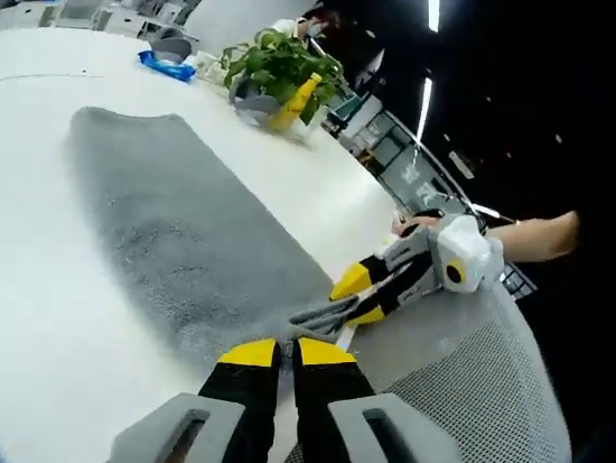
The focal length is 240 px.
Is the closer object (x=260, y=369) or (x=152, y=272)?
(x=260, y=369)

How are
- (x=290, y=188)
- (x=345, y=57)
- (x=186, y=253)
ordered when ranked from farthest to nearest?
(x=345, y=57)
(x=290, y=188)
(x=186, y=253)

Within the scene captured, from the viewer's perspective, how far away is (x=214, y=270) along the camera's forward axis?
6.85 inches

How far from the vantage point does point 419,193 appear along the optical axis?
507.2cm

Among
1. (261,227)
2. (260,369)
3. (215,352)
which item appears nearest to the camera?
(260,369)

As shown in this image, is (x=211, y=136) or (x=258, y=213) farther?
(x=211, y=136)

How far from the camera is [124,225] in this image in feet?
0.44

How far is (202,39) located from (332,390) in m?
3.40

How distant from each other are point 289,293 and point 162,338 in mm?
132

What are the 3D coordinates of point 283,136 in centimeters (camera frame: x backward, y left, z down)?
(-67.4, 7.0, -28.8)

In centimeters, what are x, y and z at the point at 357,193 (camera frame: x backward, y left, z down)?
(-81.0, -17.5, -13.2)

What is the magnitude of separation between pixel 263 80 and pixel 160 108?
34.5 cm

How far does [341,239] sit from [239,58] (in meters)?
0.59

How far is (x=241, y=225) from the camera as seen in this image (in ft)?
0.77

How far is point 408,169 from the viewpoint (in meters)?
5.19

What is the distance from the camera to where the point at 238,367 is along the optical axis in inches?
2.98

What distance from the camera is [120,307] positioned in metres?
0.10

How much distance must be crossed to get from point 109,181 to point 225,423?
190 millimetres

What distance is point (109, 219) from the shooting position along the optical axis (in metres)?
0.13

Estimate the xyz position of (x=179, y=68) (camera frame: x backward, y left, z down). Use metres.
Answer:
(-0.432, 0.319, -0.416)

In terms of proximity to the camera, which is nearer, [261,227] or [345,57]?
[261,227]

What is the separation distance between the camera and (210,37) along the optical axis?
6.731 feet

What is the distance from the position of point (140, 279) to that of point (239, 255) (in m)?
0.10
